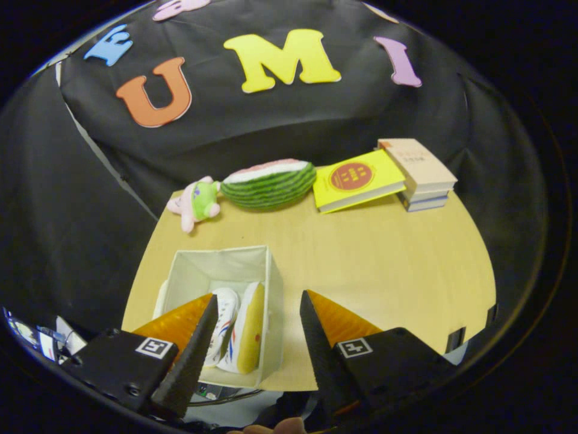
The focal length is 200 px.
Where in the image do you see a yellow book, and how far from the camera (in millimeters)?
[357, 179], 368 millimeters

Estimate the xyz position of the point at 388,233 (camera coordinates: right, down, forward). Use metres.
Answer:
(0.178, 0.031, 0.319)

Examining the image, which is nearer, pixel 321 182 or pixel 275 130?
pixel 321 182

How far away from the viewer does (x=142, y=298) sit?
287mm

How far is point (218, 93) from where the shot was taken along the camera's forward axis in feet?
1.307

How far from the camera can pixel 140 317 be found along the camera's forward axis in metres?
0.254

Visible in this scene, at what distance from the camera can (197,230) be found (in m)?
0.401

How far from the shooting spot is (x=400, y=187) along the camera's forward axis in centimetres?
32.6

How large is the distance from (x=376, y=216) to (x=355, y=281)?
0.151 meters

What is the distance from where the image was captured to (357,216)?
0.357 metres

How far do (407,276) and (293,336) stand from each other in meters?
0.199

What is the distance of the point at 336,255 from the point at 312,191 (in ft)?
0.585

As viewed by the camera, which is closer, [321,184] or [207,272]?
[207,272]

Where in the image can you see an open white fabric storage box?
[273,283]

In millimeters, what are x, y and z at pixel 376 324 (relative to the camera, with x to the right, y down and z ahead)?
(129, 165, 216)

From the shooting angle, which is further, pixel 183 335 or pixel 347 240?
pixel 347 240

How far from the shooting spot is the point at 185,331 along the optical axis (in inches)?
3.00

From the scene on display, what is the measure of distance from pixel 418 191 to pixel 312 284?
0.856 ft

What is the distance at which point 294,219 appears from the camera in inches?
14.90

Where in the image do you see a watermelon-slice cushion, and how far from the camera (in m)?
(269,184), 0.357 m

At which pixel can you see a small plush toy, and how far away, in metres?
(197, 202), 0.392 metres
